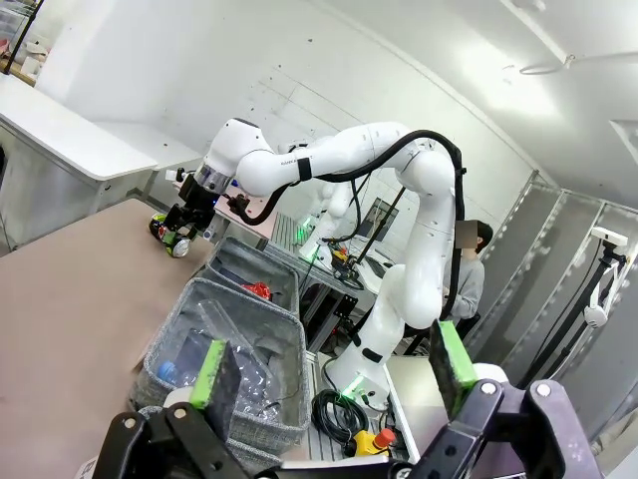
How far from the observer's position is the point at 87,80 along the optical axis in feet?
5.003

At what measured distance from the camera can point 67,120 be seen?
1.241 m

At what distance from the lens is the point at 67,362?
0.382 metres

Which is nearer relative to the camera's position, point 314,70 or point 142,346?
point 142,346

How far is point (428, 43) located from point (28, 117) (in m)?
3.226

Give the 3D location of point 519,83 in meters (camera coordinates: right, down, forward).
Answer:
(1.702, -1.369, 2.521)

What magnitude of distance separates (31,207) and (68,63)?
77.3 centimetres

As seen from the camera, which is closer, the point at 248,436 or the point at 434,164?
the point at 248,436

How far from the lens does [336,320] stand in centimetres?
230.0

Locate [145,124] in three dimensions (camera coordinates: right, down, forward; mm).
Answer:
(-1591, -1104, 2922)

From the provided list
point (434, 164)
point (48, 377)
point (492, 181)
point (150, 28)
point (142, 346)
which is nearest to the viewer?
point (48, 377)

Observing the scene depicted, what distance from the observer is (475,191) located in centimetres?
392.4

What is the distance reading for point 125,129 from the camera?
2.199 m

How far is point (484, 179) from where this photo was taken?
3.886m

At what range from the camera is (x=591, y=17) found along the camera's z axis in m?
1.283

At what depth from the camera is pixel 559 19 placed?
1.516m

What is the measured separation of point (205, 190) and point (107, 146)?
835 millimetres

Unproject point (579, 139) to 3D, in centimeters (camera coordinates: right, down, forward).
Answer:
(231.8, -94.0, 252.7)

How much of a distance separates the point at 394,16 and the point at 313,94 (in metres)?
1.171

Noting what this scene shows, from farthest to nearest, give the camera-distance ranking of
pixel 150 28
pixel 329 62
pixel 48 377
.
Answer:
pixel 329 62
pixel 150 28
pixel 48 377

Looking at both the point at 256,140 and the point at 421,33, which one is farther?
the point at 421,33

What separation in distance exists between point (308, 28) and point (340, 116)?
3.335 ft

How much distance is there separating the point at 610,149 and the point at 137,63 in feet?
12.078
